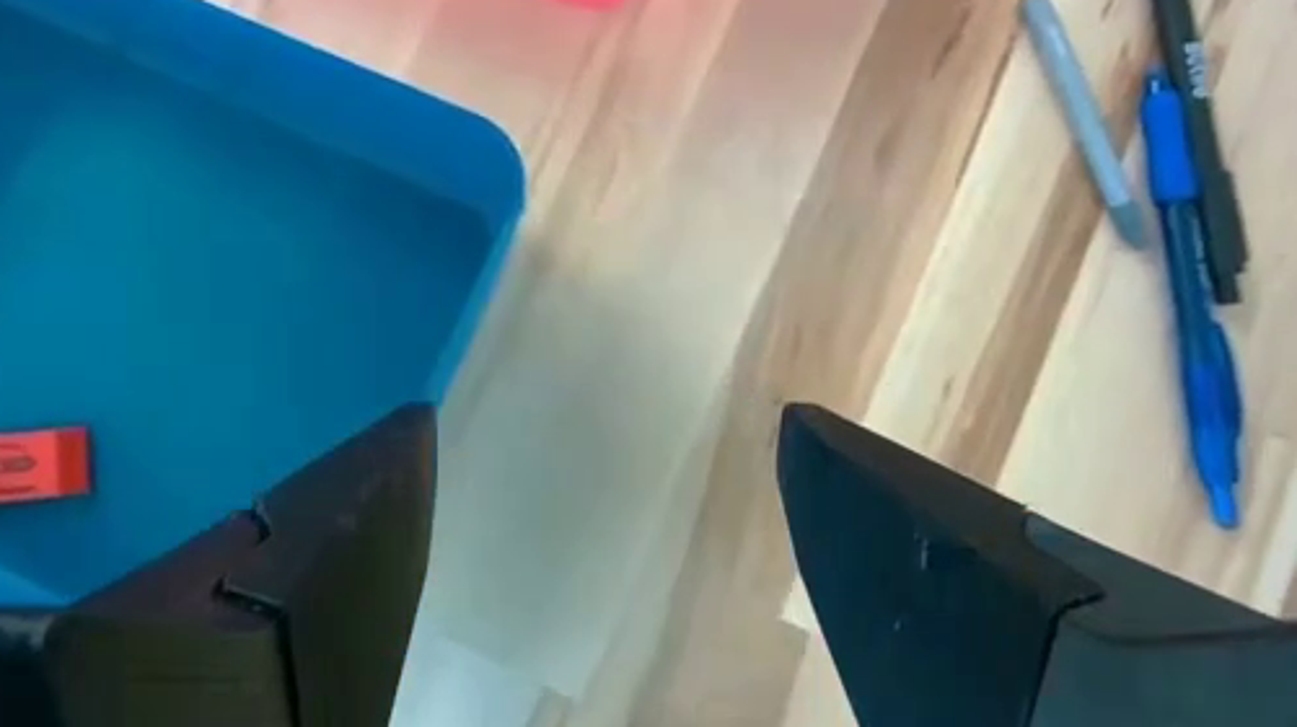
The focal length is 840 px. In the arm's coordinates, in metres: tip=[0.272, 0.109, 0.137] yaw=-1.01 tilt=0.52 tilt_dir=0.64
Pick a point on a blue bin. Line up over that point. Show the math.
Blue bin: at (89, 213)
Where the gripper would land: (604, 442)
Offset right in the image ~ -0.168 m
Offset up in the image ~ 0.075 m
Image right, in the arm's axes = (cos(yaw), sin(yaw)) = (cos(-1.01), sin(-1.01)) = (0.532, -0.847)
Image up, in the arm's axes = (-sin(yaw), cos(yaw)) = (0.847, 0.532)
Move = offset right * image right + offset up * image up = -0.168 * (0.532, -0.847) + 0.075 * (0.847, 0.532) = (-0.026, 0.182) m
Target = tip + move = (0.272, 0.109) + (-0.026, 0.182) = (0.246, 0.291) m
Distance to move = sqrt((-0.026)**2 + 0.182**2) = 0.184 m
Already lined up (within 0.02 m)? 0.184 >= 0.02, so no
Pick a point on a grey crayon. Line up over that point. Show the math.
Grey crayon: at (1062, 68)
Where the gripper would land: (604, 442)
Offset right in the image ~ 0.148 m
Offset up in the image ~ 0.117 m
Image right, in the arm's axes = (cos(yaw), sin(yaw)) = (cos(-1.01), sin(-1.01)) = (0.532, -0.847)
Image up, in the arm's axes = (-sin(yaw), cos(yaw)) = (0.847, 0.532)
Move = offset right * image right + offset up * image up = 0.148 * (0.532, -0.847) + 0.117 * (0.847, 0.532) = (0.178, -0.063) m
Target = tip + move = (0.272, 0.109) + (0.178, -0.063) = (0.450, 0.046) m
Distance to move = sqrt(0.178**2 + (-0.063)**2) = 0.189 m
Already lined up (within 0.02 m)? 0.189 >= 0.02, so no
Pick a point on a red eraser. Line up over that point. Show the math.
Red eraser: at (27, 464)
Where the gripper would land: (604, 442)
Offset right in the image ~ -0.176 m
Offset up in the image ~ -0.006 m
Image right, in the arm's axes = (cos(yaw), sin(yaw)) = (cos(-1.01), sin(-1.01)) = (0.532, -0.847)
Image up, in the arm's axes = (-sin(yaw), cos(yaw)) = (0.847, 0.532)
Move = offset right * image right + offset up * image up = -0.176 * (0.532, -0.847) + (-0.006) * (0.847, 0.532) = (-0.099, 0.146) m
Target = tip + move = (0.272, 0.109) + (-0.099, 0.146) = (0.173, 0.255) m
Distance to move = sqrt((-0.099)**2 + 0.146**2) = 0.176 m
Already lined up (within 0.02 m)? 0.176 >= 0.02, so no
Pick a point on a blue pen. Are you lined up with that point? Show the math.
Blue pen: at (1205, 347)
Where the gripper would land: (604, 442)
Offset right in the image ~ 0.181 m
Offset up in the image ~ 0.027 m
Image right, in the arm's axes = (cos(yaw), sin(yaw)) = (cos(-1.01), sin(-1.01)) = (0.532, -0.847)
Image up, in the arm's axes = (-sin(yaw), cos(yaw)) = (0.847, 0.532)
Move = offset right * image right + offset up * image up = 0.181 * (0.532, -0.847) + 0.027 * (0.847, 0.532) = (0.119, -0.139) m
Target = tip + move = (0.272, 0.109) + (0.119, -0.139) = (0.391, -0.030) m
Distance to move = sqrt(0.119**2 + (-0.139)**2) = 0.183 m
Lined up (within 0.02 m)? 0.183 >= 0.02, so no
